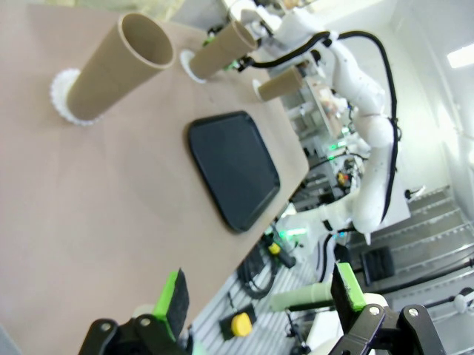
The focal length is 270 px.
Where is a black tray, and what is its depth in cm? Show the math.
Location: (227, 148)
Endpoints: (213, 117), (258, 215)
Size in the image = sqrt((258 - 213)^2 + (215 - 117)^2) = 108 px
True size ≈ 26.4 cm
Distance from the camera = focal length * true size / size in the image = 270 * 26.4 / 108 = 66.0 cm
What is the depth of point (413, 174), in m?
4.341
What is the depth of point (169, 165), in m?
0.470
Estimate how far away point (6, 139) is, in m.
0.237
